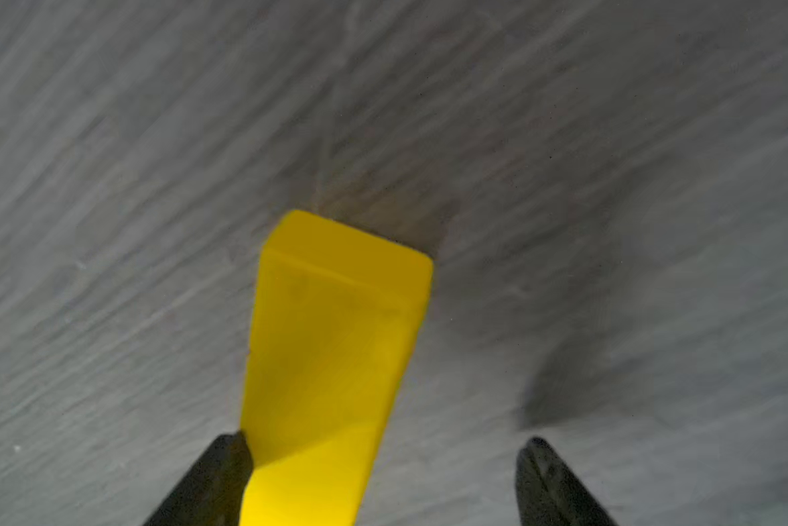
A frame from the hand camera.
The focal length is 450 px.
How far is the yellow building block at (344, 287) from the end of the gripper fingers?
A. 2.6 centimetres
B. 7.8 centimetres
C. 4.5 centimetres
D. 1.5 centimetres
C.

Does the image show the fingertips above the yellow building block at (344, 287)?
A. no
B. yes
A.

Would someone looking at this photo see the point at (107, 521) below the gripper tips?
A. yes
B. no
A.

